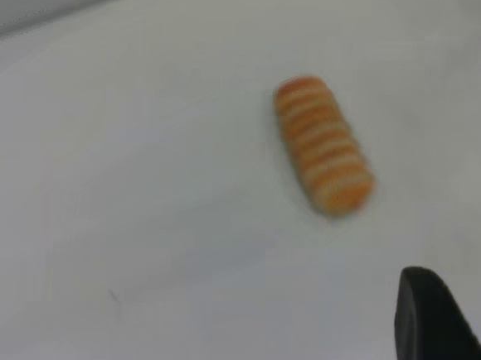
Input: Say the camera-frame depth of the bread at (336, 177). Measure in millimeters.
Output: approximately 444 mm
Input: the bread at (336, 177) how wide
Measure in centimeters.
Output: approximately 6.0 cm
